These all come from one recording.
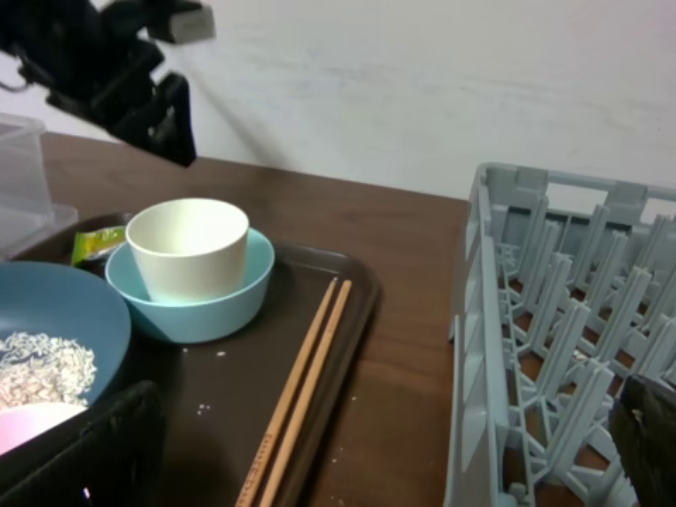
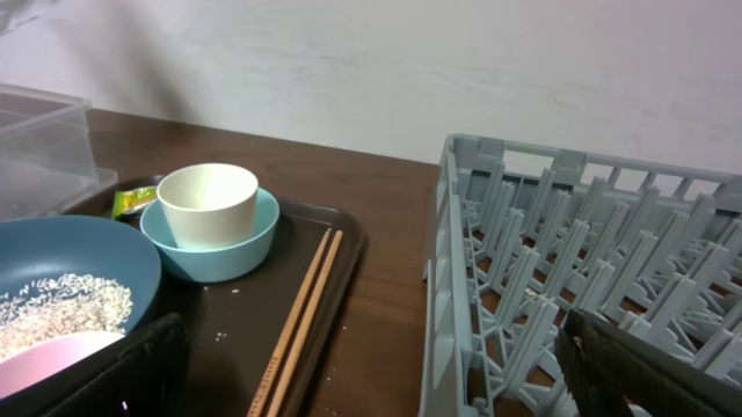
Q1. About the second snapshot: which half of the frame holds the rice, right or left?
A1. Left.

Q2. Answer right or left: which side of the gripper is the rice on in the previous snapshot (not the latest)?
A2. Left.

